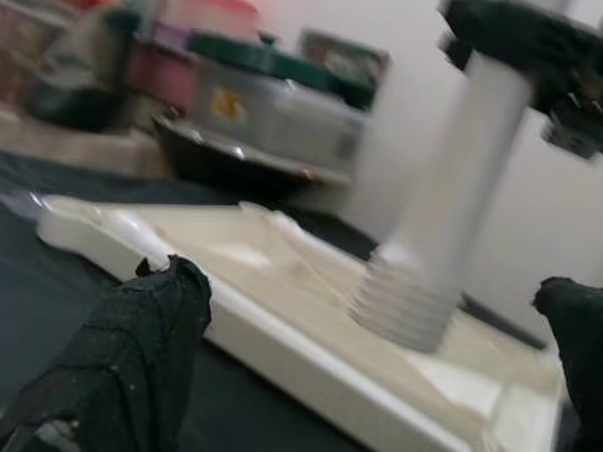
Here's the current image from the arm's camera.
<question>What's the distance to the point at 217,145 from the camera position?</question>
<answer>962 millimeters</answer>
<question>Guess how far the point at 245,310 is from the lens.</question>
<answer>470 millimeters</answer>
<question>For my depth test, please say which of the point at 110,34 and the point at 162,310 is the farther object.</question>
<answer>the point at 110,34</answer>
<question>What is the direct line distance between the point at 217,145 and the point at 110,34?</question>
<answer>359 millimeters</answer>
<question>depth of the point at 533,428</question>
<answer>479 millimeters</answer>
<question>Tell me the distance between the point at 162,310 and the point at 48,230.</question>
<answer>511 millimeters</answer>
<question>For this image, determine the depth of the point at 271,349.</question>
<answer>441 millimeters</answer>
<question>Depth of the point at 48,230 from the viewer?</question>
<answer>543 millimeters</answer>
